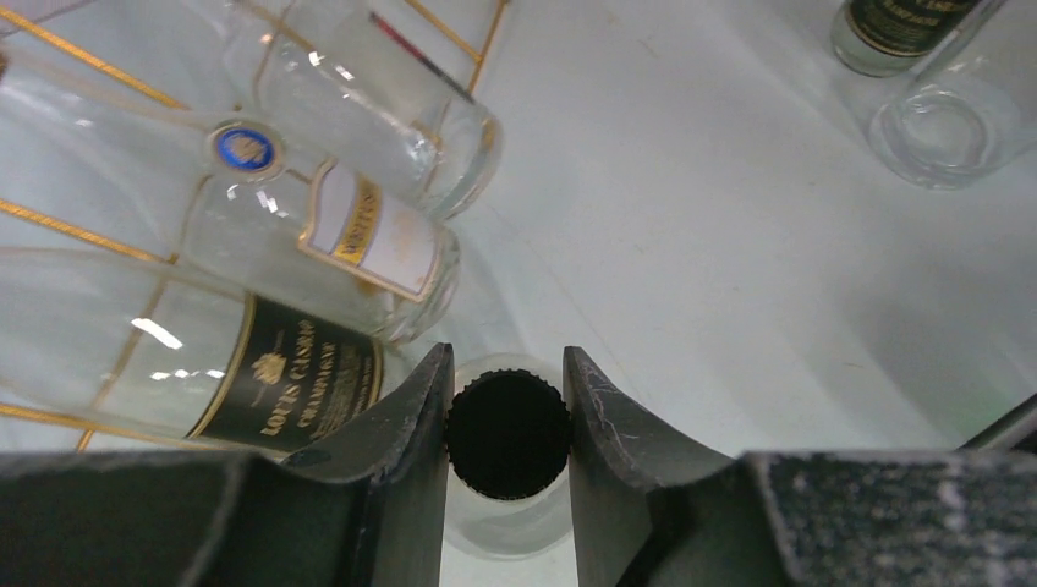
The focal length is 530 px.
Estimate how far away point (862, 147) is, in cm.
43.0
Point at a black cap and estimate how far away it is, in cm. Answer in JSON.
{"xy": [509, 424], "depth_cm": 11.3}
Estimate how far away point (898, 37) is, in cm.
40.4
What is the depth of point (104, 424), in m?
0.244
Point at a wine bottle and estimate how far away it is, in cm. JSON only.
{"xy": [149, 349], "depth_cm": 23.2}
